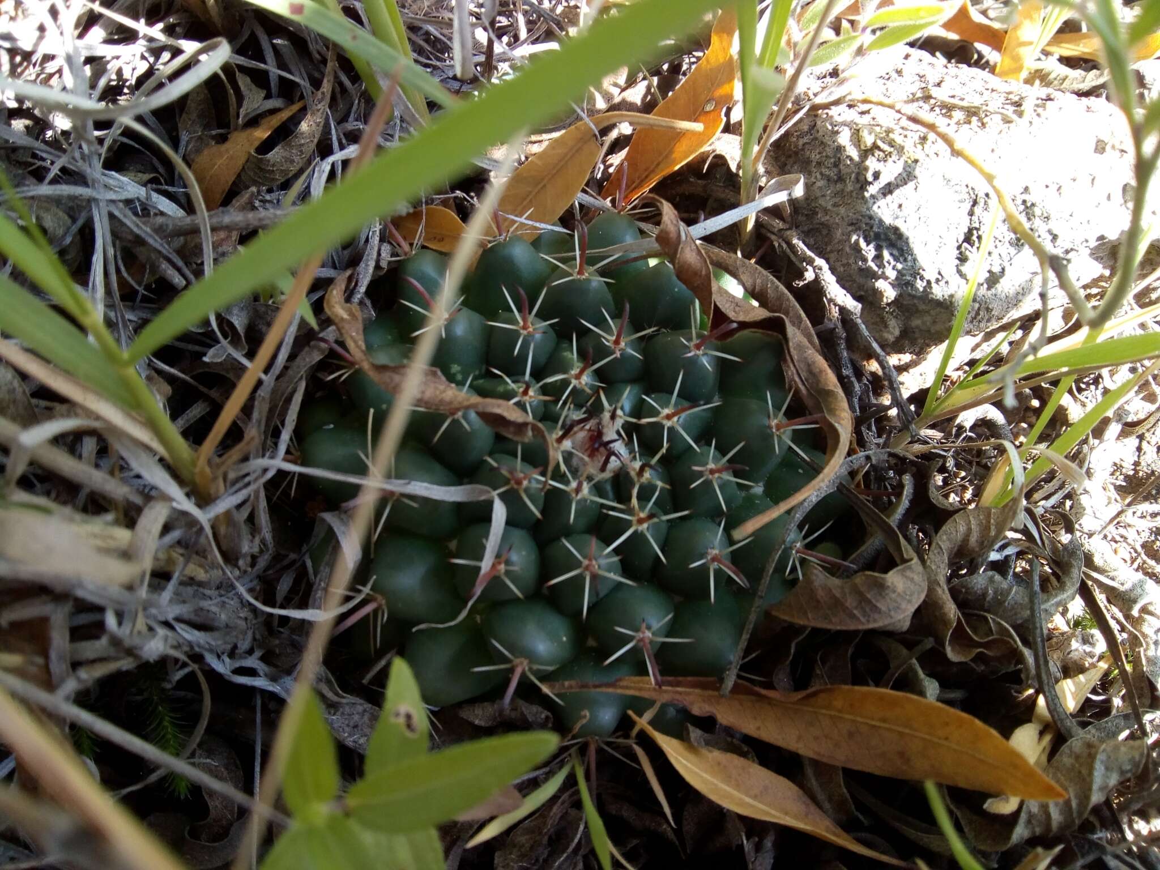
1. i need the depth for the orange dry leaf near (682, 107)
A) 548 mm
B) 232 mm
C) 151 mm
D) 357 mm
B
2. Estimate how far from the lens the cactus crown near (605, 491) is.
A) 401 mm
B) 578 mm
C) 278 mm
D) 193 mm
D
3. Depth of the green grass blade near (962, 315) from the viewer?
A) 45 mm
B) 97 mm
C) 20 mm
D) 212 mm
D
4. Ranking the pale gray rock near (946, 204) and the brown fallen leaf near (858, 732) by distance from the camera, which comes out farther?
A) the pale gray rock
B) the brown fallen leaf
A
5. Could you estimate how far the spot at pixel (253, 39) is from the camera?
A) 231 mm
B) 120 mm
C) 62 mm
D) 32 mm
A
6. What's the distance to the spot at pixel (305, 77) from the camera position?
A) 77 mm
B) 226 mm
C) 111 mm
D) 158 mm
B
